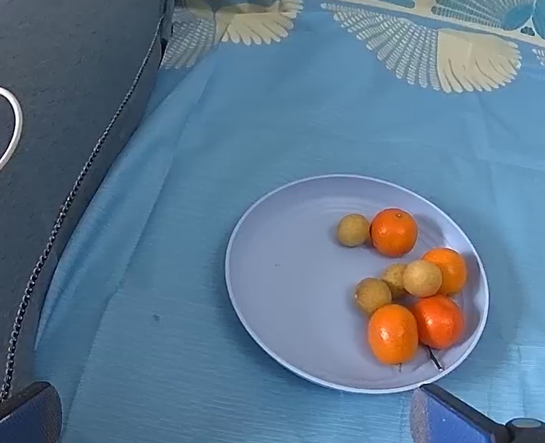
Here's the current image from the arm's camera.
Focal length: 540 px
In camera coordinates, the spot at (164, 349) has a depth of 35.0 cm.
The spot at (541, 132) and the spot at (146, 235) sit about 42.7 cm from each other.
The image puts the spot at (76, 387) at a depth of 32.8 cm.
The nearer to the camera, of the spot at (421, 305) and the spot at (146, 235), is the spot at (421, 305).
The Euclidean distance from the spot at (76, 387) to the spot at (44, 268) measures 8.8 cm.
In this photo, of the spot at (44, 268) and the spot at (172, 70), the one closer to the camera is the spot at (44, 268).
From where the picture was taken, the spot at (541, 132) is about 53.3 cm away.
